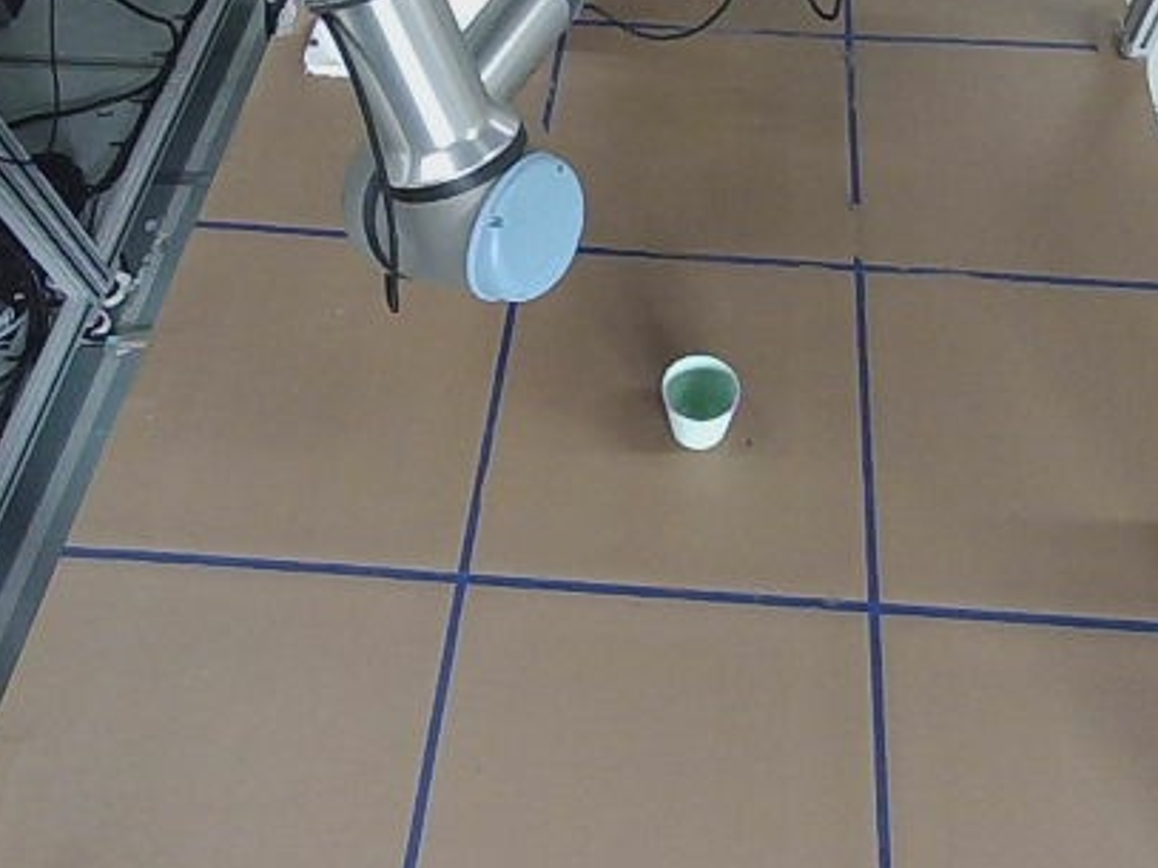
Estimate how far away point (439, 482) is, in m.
1.08
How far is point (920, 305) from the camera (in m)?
1.21
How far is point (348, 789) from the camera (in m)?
0.92
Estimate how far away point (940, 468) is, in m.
1.09
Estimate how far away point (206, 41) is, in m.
2.53
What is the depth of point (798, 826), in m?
0.90
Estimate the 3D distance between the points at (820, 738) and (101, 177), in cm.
198.0
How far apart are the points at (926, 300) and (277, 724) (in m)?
0.80
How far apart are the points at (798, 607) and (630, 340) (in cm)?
34.6
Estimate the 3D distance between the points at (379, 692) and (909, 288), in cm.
70.8
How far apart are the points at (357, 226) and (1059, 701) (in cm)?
75.3
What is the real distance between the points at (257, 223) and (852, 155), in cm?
74.1
